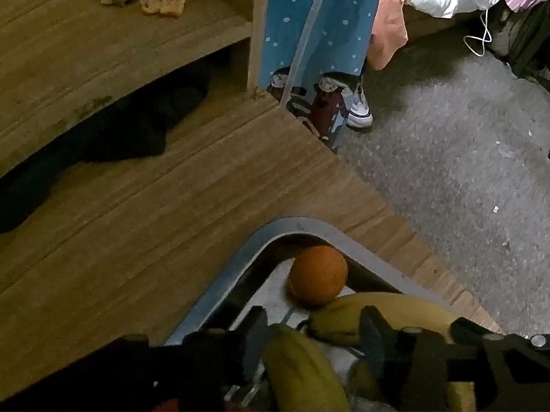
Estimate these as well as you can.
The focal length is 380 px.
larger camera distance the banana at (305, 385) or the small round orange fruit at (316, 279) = the small round orange fruit
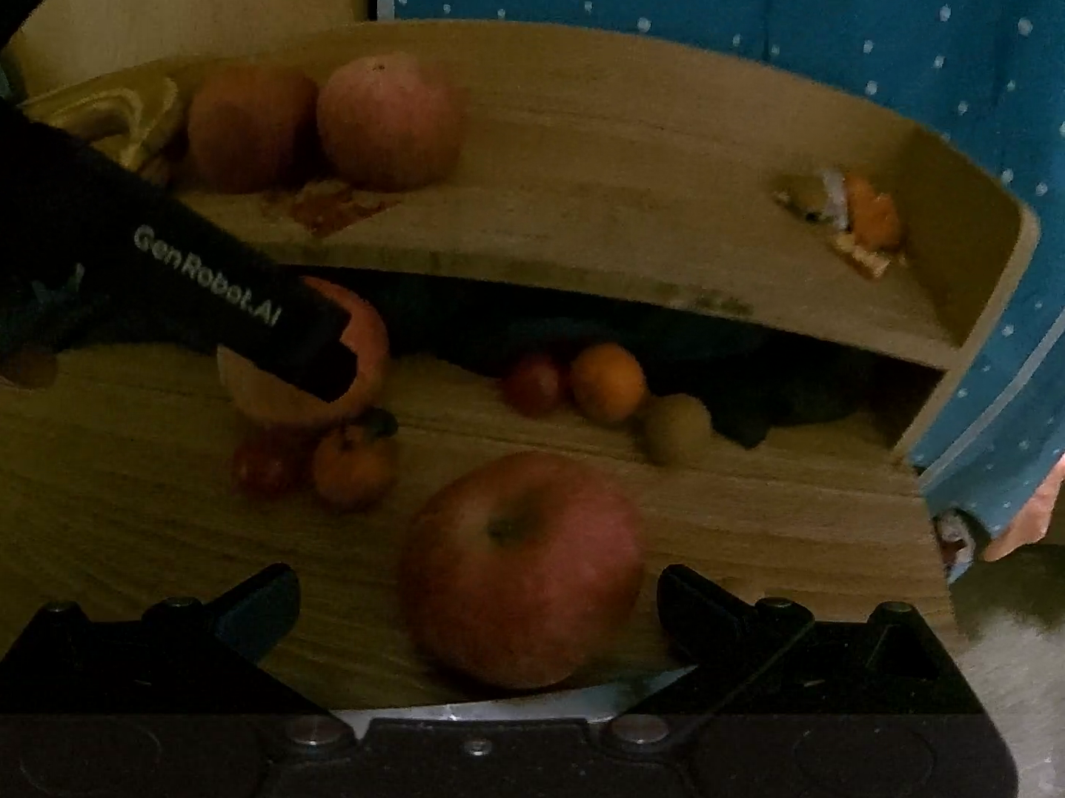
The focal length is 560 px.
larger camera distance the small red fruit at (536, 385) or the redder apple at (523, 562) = the small red fruit
